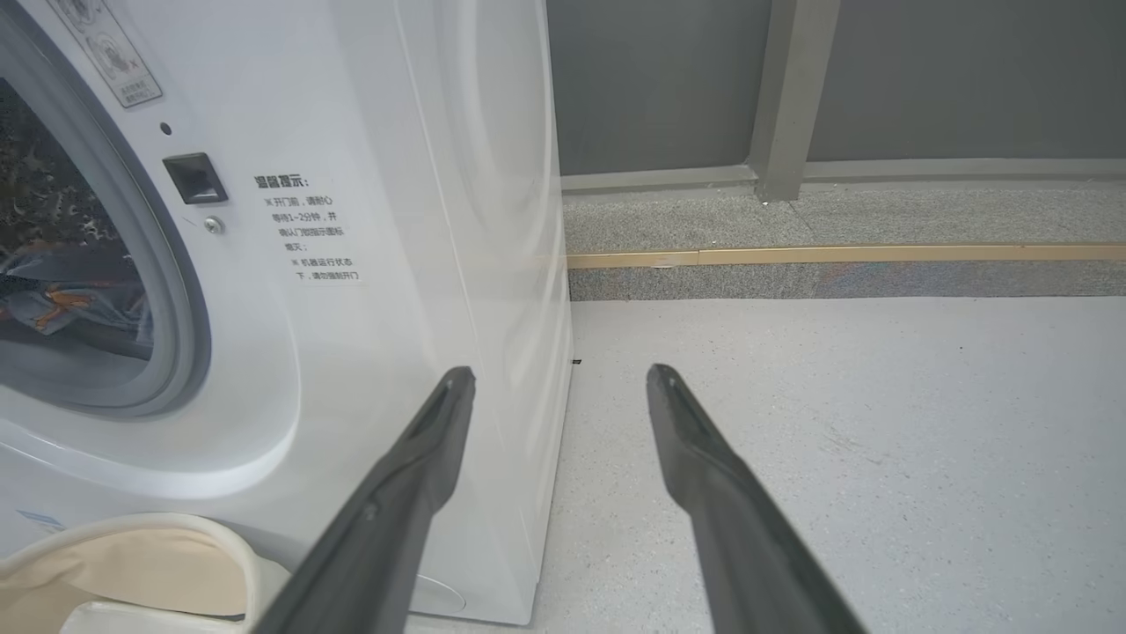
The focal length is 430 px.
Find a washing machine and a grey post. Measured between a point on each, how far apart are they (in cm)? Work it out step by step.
Washing machine: at (283, 249), depth ~ 18.8 cm
Grey post: at (803, 82), depth ~ 86.8 cm
Gap in the image plane ~ 76.3 cm
Depth gap = 86.8 - 18.8 = 68.0 cm
Total distance = sqrt(gap in the image plane**2 + depth gap**2) = sqrt(76.3**2 + 68.0**2) = 102.2 cm
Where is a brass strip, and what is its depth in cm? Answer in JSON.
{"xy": [760, 256], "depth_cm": 86.3}
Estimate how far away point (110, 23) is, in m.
0.155
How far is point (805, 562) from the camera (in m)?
0.060
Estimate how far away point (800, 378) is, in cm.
72.4
